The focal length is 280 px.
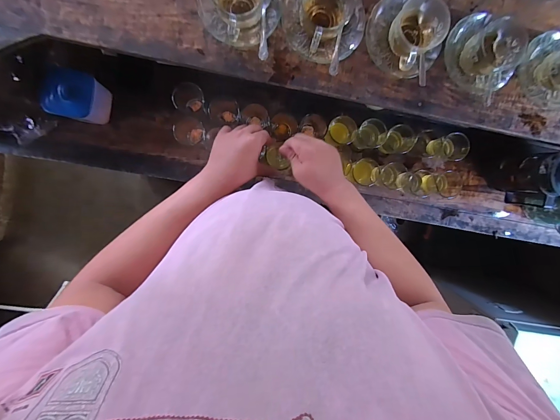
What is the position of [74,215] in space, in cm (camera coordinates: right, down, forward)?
(-98.0, 2.1, 140.9)

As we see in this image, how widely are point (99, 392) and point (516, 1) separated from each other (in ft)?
3.253

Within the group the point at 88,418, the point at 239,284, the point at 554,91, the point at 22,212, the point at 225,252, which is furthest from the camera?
the point at 22,212

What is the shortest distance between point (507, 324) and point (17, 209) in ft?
6.312

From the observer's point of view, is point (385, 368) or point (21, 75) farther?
point (21, 75)

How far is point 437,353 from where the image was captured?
26.5cm

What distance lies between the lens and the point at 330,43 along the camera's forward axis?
19.03 inches

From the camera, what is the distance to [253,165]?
515mm

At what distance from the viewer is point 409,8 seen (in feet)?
1.424

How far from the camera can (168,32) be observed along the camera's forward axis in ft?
1.587

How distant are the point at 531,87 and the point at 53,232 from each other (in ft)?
5.931

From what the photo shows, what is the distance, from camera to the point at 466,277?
52.42 inches

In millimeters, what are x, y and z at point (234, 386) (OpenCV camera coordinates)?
(-30, 119, 200)

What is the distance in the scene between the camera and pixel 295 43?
1.586 feet

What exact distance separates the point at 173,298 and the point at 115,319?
1.78 inches

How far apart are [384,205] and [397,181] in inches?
2.61

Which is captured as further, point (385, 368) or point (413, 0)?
point (413, 0)

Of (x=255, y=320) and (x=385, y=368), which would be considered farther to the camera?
(x=255, y=320)

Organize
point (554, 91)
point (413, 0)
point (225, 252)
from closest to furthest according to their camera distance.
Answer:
point (225, 252)
point (413, 0)
point (554, 91)

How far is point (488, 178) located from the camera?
0.669 metres

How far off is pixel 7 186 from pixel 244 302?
157.3 cm

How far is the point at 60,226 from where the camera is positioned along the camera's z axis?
55.25 inches

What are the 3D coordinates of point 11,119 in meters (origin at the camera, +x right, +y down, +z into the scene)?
(-0.515, -0.176, 0.562)
